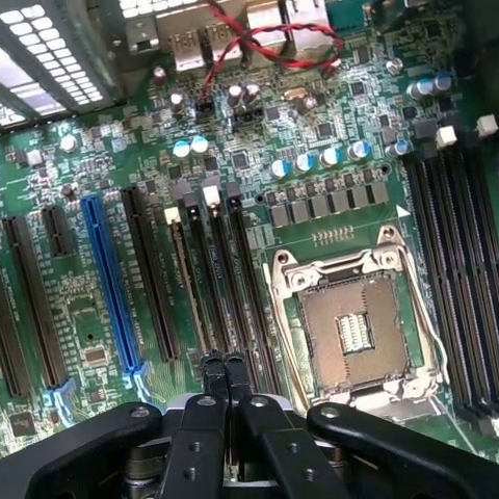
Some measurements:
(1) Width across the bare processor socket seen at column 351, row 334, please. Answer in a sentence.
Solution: The width across the bare processor socket seen at column 351, row 334 works out to 3.0 inches.
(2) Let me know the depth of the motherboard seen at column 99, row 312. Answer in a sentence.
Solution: From where the picture was taken, the motherboard seen at column 99, row 312 is about 8.4 inches away.
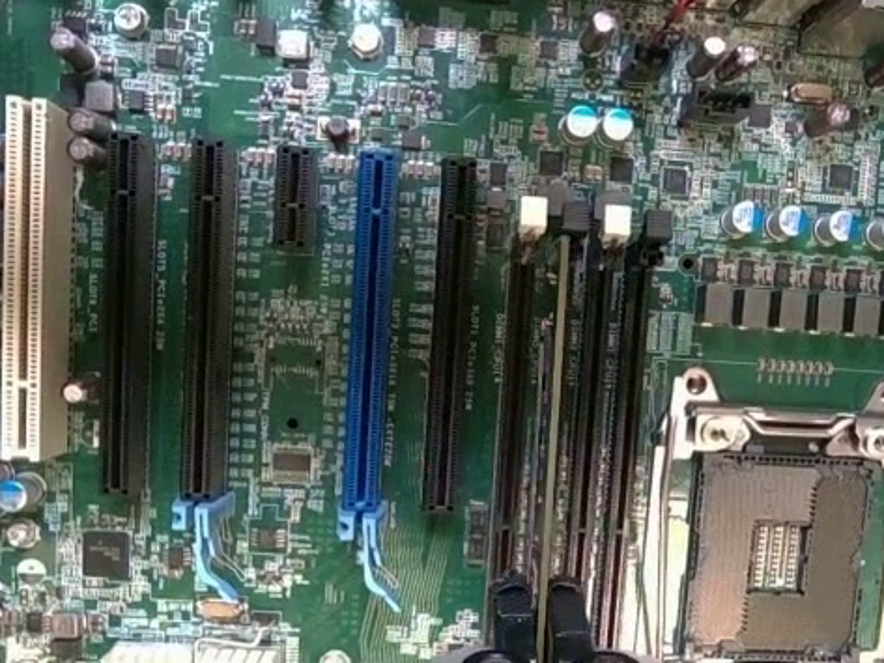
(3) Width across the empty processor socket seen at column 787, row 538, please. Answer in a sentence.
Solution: The width across the empty processor socket seen at column 787, row 538 works out to 1.9 inches.
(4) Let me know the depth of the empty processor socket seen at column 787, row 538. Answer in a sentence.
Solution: From where the picture was taken, the empty processor socket seen at column 787, row 538 is about 8.1 inches away.
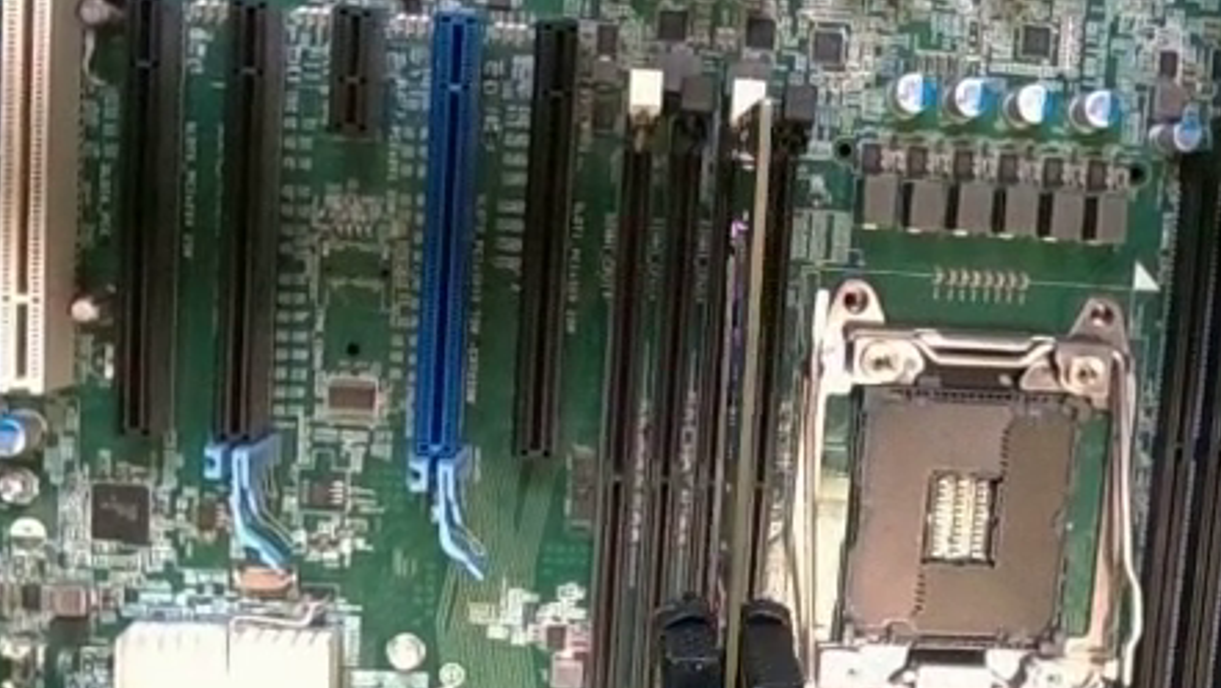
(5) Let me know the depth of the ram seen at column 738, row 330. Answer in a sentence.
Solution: From where the picture was taken, the ram seen at column 738, row 330 is about 9.1 inches away.
